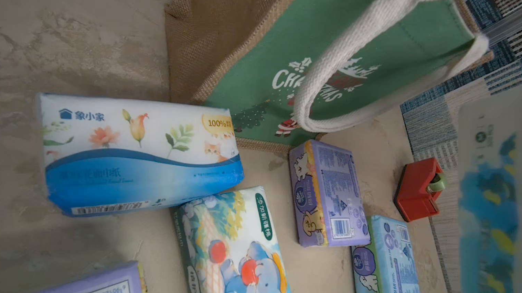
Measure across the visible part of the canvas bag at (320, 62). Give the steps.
True span ≈ 29.7 cm
Opposite edges: (169, 62), (473, 62)
Apparent span = 473 − 169 = 304 px
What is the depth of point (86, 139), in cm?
14.0
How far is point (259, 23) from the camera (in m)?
0.153
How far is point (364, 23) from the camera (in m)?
0.140
